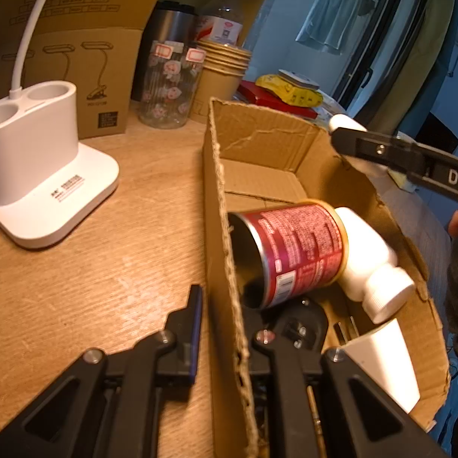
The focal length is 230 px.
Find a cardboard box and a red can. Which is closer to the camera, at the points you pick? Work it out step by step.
Cardboard box: at (265, 157), depth ≈ 23.4 cm
Red can: at (288, 250), depth ≈ 10.0 cm
Compare the depths: 10.0 < 23.4
Answer: red can
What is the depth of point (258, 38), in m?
1.663
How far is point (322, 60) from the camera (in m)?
1.381
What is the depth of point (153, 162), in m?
0.206
